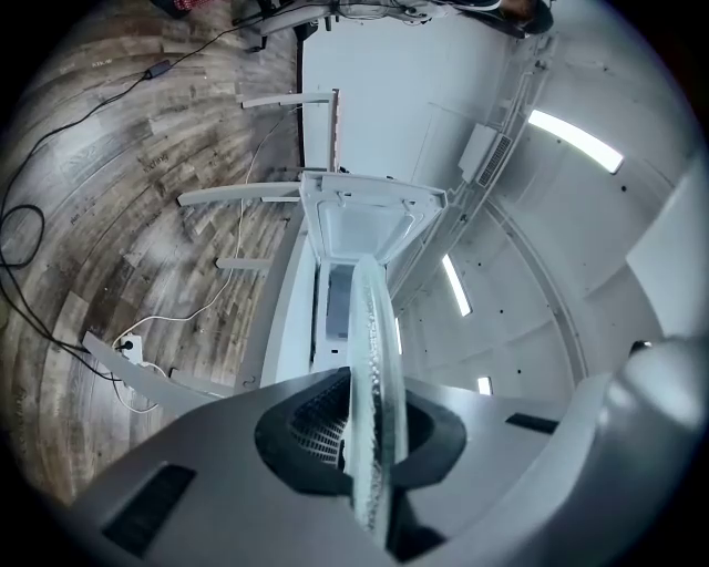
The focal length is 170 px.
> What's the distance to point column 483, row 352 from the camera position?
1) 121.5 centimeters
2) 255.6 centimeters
2
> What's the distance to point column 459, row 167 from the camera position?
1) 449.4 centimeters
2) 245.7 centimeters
2
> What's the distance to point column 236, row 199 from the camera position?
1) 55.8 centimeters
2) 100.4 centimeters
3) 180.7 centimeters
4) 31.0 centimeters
2
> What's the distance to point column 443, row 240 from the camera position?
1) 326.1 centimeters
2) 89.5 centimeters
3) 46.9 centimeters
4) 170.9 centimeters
1
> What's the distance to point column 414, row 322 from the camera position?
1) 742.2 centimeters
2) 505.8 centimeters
2
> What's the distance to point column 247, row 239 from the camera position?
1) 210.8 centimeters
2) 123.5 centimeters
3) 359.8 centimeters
2
